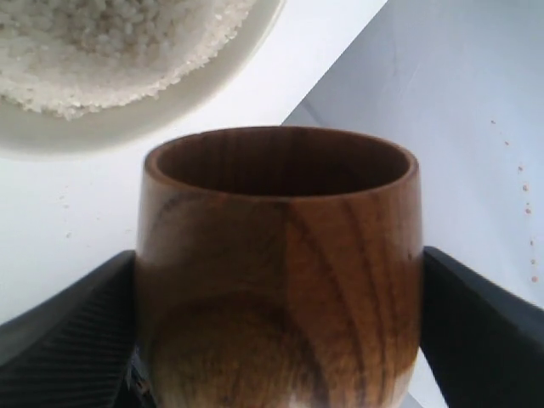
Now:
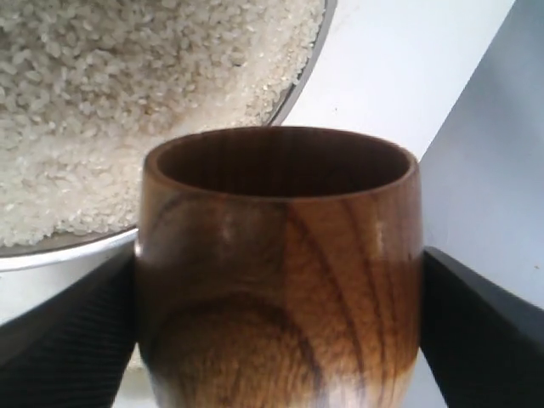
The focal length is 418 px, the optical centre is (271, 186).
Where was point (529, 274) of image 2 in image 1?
[487, 127]
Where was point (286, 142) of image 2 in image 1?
moved
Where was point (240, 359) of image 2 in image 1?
moved
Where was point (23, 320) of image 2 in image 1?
on the gripper
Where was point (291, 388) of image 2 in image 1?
moved
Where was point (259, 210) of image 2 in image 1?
moved
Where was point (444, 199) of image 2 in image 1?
[422, 30]
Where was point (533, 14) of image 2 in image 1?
out of view
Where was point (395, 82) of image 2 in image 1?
out of view
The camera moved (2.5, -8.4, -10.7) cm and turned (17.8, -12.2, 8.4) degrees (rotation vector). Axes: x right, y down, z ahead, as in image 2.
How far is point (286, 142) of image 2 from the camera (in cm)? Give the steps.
Match in image 1: it moved, so can't triangulate
Depth ~ 14.0 cm
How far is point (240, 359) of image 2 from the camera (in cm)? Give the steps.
Match in image 1: it moved, so can't triangulate
Depth ~ 7.9 cm
